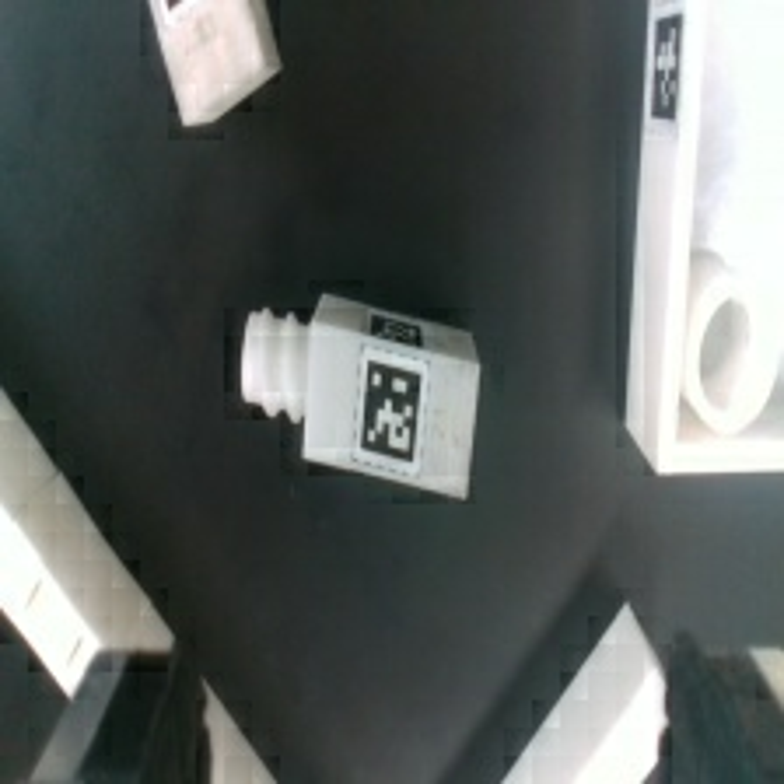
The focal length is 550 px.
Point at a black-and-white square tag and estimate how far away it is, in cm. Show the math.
Location: (393, 386)
Endpoints: (357, 408), (420, 413)
Size in pixels = √((420 - 357)² + (413 - 408)²) = 63 px
Real size ≈ 2.3 cm
Distance from the camera = focal length × real size / size in pixels = 550 × 2.3 / 63 = 20.1 cm
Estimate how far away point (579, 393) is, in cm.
23.2
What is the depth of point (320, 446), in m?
0.204
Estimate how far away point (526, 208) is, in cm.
22.0
